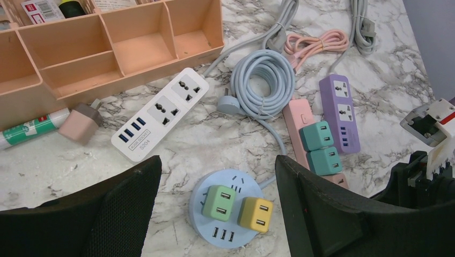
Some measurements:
how much further forward from the gripper tips to the yellow plug
(Unit: meters)
0.030

The gripper needs to line up with the white power strip at <138, 136>; what side-to-side move does that take (meters)?
left by 0.111

What side-to-side motion aligns the claw with the yellow plug (meters)?
right by 0.041

Is the gripper going to be short of the white power strip at <138, 136> even after moving 0.06 m in the direction it points? Return a boolean.
true

